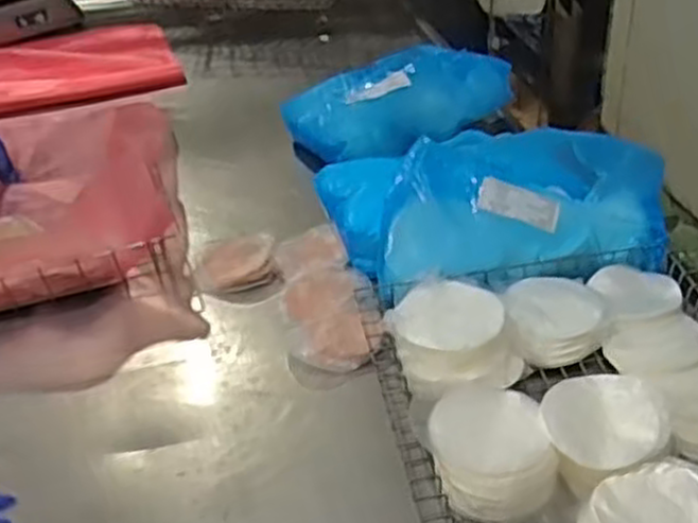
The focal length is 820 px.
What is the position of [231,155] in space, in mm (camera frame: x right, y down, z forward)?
(-196, -178, 1520)

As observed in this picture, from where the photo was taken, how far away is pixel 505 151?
116.4cm

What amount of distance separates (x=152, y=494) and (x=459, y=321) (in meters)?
0.39

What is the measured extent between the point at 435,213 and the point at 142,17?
1.32m

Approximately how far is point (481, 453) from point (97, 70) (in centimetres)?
139.0

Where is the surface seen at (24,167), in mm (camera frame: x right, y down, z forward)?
(-538, -150, 1529)

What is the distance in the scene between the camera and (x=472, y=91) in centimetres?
147.2

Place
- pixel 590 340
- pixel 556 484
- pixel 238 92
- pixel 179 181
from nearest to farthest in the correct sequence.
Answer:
pixel 556 484 → pixel 590 340 → pixel 179 181 → pixel 238 92

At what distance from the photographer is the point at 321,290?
1.14 m

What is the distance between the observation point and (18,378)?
1124mm

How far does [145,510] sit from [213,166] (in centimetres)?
74.9

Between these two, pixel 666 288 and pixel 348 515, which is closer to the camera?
pixel 348 515

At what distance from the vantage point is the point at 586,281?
3.519 feet

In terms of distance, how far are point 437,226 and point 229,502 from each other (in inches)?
17.39

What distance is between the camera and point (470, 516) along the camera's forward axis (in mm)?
766

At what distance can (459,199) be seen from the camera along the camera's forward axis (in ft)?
3.56

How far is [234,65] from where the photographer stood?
1910 millimetres

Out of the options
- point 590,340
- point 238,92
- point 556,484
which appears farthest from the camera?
point 238,92

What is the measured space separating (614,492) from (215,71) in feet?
4.57

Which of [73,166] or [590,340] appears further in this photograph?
[73,166]

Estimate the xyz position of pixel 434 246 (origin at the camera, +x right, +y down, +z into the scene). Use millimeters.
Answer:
(114, -18, 1076)

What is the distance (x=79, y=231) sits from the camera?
118.5 cm

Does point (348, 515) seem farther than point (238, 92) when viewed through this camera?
No
